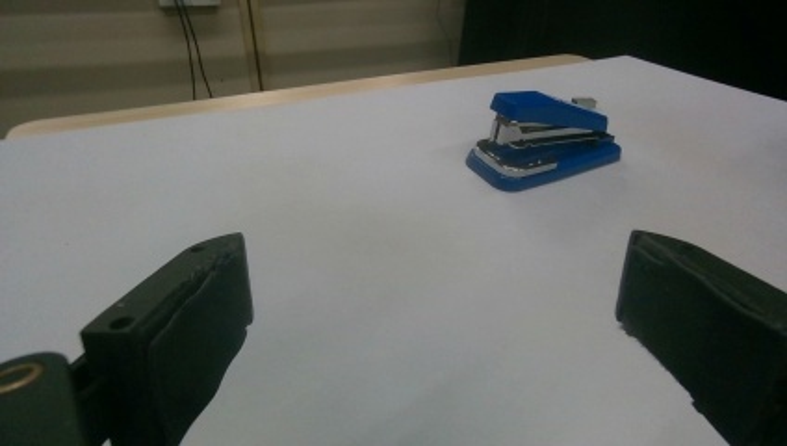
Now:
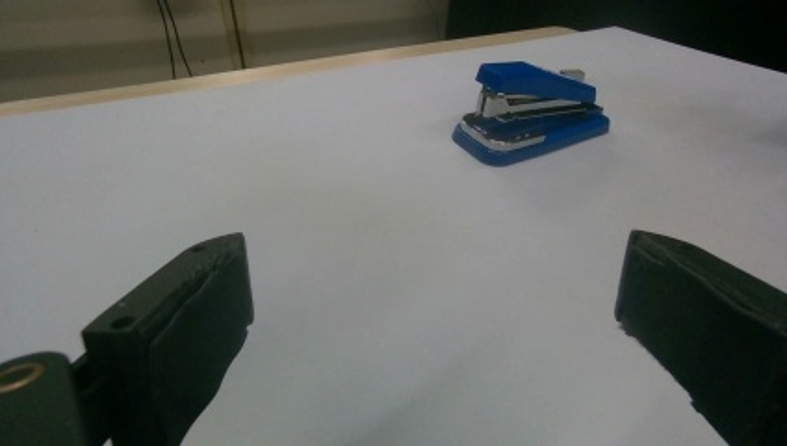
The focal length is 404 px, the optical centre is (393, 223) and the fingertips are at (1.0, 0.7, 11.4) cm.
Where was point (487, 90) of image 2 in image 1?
[500, 117]
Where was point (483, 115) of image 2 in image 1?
[497, 142]
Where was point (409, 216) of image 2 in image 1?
[422, 238]
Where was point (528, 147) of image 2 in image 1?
[541, 173]
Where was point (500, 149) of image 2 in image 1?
[513, 175]
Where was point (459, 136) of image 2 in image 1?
[472, 162]
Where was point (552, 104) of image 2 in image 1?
[564, 132]
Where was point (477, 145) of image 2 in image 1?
[491, 171]
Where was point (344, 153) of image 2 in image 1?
[359, 175]
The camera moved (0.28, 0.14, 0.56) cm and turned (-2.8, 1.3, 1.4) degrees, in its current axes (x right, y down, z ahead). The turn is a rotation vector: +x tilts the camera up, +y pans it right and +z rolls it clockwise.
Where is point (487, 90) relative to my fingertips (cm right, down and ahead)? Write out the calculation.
Same point in image 1: (500, 117)
Lens distortion: small
Corrected for the turn = (500, 117) rotated by (2.8, -1.3, -1.4) degrees = (489, 94)
Shift in y = 94 - 90 = 4 px, too small to triangulate
Estimated depth ≈ 28.0 cm
Right of the camera = (x - centre x) * depth / focal length = (487 - 393) * 28.0 / 404 = 6.5 cm
Down from the camera = (y - centre y) * depth / focal length = (90 - 223) * 28.0 / 404 = -9.2 cm
From the fingertips = (right, down, depth) - fingertips = (6.5, -9.2, 28.0) - (1.0, 0.7, 11.4) = (5.5, -9.9, 16.6) cm
Would closing now pinch that exact spot? no
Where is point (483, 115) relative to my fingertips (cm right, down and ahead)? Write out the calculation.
Same point in image 1: (497, 142)
Lens distortion: small
Corrected for the turn = (497, 142) rotated by (2.8, -1.3, -1.4) degrees = (486, 119)
Shift in y = 119 - 115 = 4 px, too small to triangulate
Estimated depth ≈ 28.9 cm
Right of the camera = (x - centre x) * depth / focal length = (483 - 393) * 28.9 / 404 = 6.4 cm
Down from the camera = (y - centre y) * depth / focal length = (115 - 223) * 28.9 / 404 = -7.7 cm
From the fingertips = (right, down, depth) - fingertips = (6.4, -7.7, 28.9) - (1.0, 0.7, 11.4) = (5.4, -8.4, 17.5) cm
Would closing now pinch that exact spot? no
